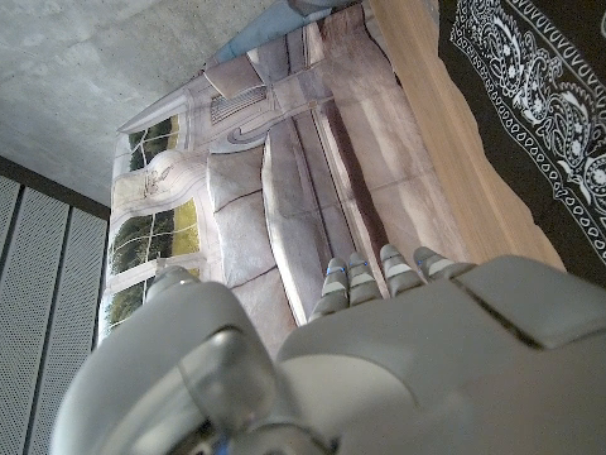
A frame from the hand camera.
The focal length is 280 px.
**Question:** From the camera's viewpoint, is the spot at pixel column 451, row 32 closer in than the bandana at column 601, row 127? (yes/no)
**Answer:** No.

